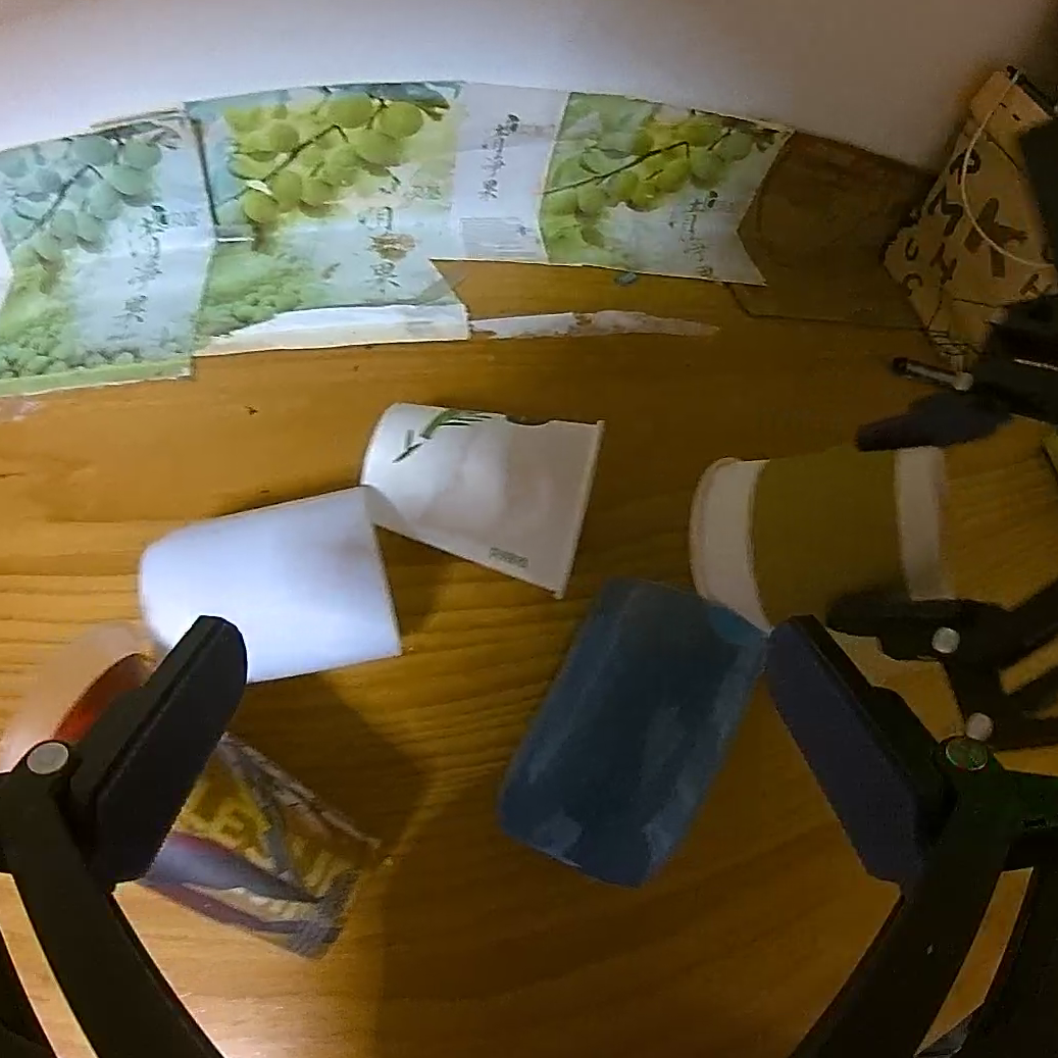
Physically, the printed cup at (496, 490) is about eighty-five millimetres in length.
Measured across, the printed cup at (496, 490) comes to fifty-six millimetres.
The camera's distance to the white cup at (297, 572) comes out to two hundred millimetres.
